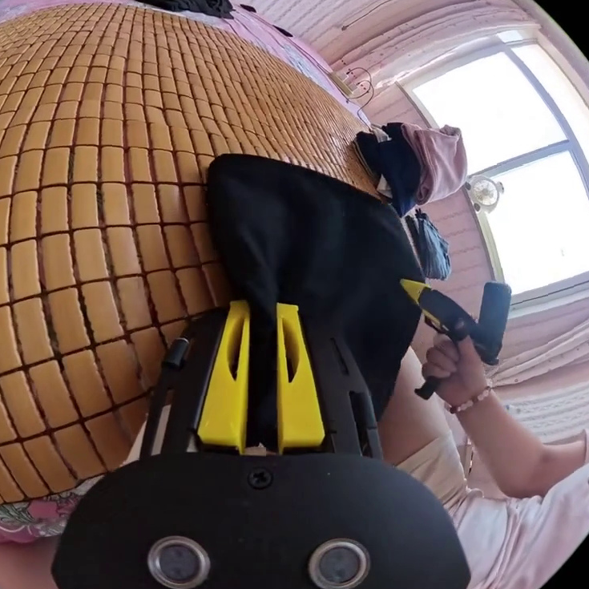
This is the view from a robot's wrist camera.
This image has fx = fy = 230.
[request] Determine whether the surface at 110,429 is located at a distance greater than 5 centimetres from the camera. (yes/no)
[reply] Yes
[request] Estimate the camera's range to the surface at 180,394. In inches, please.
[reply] Around 2.6 inches.
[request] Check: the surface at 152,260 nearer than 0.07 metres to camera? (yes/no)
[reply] No
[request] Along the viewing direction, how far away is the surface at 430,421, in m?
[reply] About 0.289 metres.
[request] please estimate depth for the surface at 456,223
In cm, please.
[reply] About 136.6 centimetres from the camera.
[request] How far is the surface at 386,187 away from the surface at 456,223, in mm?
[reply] Around 1221 millimetres.
